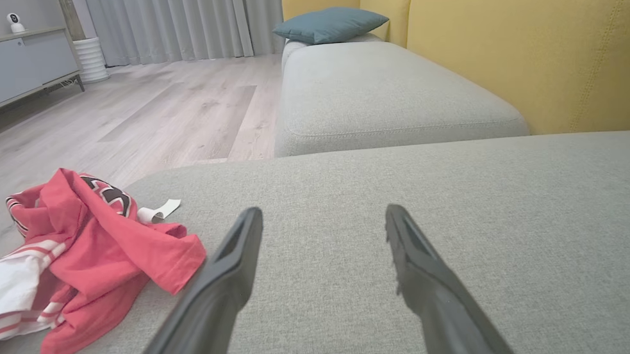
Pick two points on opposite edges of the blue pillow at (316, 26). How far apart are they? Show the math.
True size ≈ 66.7 cm
Edge pixels: (273, 30), (388, 20)
Apparent size = √((388 - 273)² + (30 - 20)²) = 115 px
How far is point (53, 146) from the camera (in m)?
1.56
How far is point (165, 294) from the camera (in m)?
0.27
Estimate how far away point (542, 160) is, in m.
0.41
